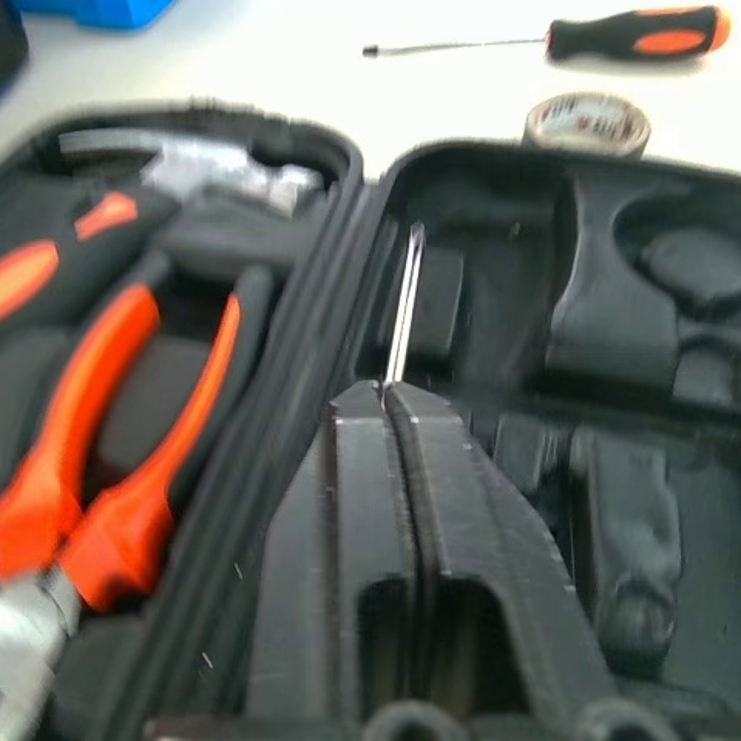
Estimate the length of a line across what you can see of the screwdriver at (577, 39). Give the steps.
True span: about 18.4 cm
Endpoints: (363, 54), (730, 29)
Apparent span = sqrt((730 - 363)^2 + (54 - 29)^2) = 368 px
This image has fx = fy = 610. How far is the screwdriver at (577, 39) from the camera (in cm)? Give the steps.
Depth = focal length * true span / apparent span = 610 * 18.4 / 368 = 30.5 cm
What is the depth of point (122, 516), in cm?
13.7
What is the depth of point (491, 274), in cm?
20.2
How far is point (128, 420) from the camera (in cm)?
16.1
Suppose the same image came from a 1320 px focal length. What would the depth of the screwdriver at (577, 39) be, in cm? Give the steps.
Depth = focal length * true span / apparent span = 1320 * 18.4 / 368 = 66.0 cm
